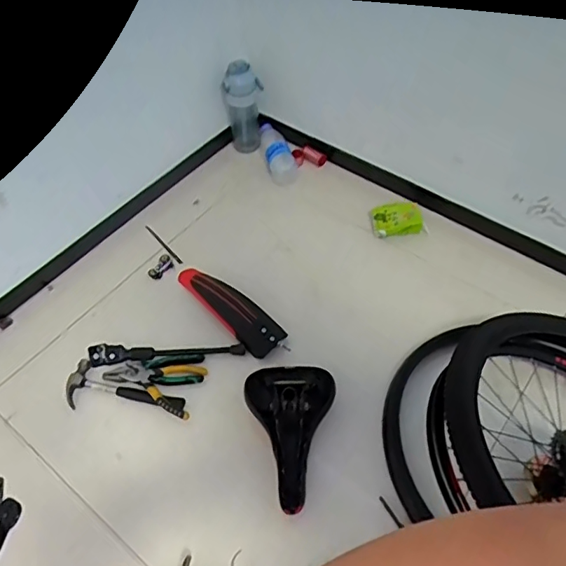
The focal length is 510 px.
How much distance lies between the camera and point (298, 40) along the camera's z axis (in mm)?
984

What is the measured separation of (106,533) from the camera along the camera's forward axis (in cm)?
82.4

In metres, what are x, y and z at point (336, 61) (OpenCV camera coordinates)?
(0.099, -0.407, 0.943)

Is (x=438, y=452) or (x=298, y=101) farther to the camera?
(x=298, y=101)

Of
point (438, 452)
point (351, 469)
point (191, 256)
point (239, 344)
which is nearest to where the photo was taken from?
point (438, 452)

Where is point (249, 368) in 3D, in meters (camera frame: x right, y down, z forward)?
(-0.062, 0.161, 0.962)

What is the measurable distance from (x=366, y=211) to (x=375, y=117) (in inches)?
9.66

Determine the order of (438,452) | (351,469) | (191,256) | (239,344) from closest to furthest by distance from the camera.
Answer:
(438,452)
(351,469)
(239,344)
(191,256)

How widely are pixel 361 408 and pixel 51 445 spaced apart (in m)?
0.556

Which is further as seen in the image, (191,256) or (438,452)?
(191,256)

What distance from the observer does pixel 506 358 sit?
2.995ft

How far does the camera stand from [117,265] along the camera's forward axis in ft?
3.691

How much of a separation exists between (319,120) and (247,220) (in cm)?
27.2

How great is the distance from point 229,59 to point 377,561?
1.103 meters

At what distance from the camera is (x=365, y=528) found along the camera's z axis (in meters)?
0.798

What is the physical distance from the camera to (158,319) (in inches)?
41.47

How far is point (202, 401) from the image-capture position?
92.8 centimetres

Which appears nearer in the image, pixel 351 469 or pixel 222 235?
pixel 351 469

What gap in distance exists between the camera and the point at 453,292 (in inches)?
42.07

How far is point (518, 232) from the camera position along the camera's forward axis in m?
1.097

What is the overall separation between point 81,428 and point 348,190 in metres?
0.742

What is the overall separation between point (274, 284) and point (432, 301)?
1.106 ft

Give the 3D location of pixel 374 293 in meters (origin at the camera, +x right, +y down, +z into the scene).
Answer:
(0.199, 0.022, 1.115)
